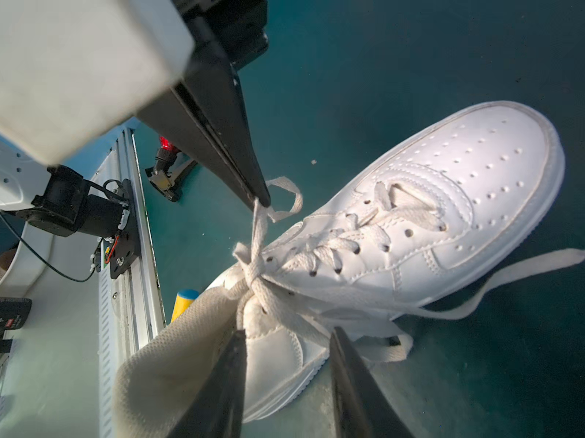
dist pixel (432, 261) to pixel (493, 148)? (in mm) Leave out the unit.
63
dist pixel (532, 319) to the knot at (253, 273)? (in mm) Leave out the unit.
158
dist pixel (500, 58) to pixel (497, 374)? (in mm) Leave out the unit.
210
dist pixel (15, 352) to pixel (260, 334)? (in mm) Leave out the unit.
778
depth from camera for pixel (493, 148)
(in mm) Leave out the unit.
127
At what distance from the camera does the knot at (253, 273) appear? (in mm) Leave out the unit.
119
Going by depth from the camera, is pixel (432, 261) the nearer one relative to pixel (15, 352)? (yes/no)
Yes.
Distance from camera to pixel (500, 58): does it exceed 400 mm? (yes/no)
No.
